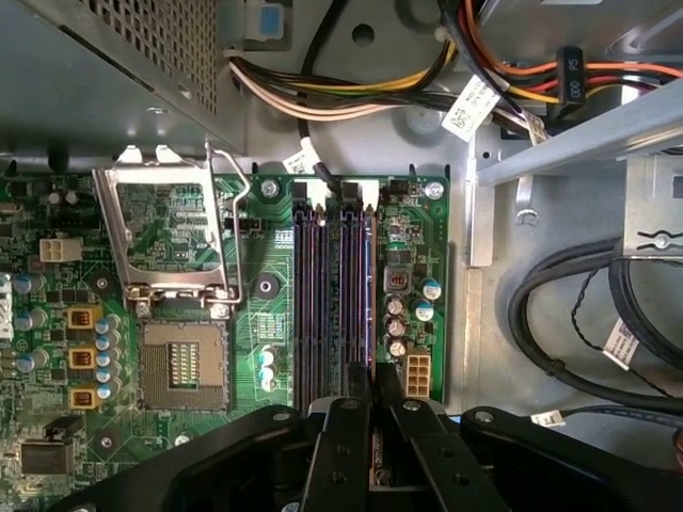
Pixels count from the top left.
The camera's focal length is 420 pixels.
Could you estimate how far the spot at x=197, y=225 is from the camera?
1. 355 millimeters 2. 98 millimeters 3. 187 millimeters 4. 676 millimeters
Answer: 3
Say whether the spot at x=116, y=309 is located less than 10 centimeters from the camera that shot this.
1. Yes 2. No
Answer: 2
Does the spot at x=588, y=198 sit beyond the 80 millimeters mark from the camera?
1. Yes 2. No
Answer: 1
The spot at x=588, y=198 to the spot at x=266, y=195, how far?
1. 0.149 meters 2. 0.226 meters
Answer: 1
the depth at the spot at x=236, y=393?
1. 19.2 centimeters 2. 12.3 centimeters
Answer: 1
